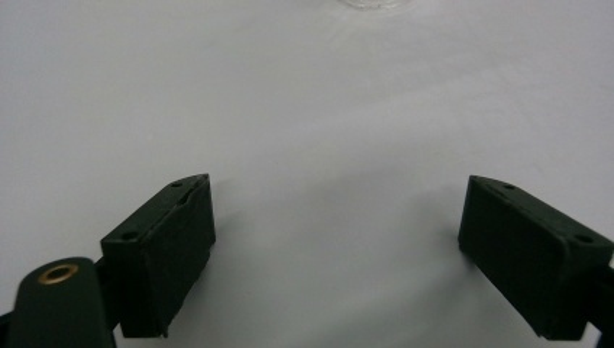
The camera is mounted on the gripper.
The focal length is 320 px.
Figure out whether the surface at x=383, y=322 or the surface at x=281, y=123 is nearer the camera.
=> The nearer one is the surface at x=383, y=322.
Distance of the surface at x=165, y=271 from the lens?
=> Roughly 0.068 m from the viewpoint.
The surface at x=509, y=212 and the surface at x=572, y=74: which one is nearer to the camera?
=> The surface at x=509, y=212, by the look of it.
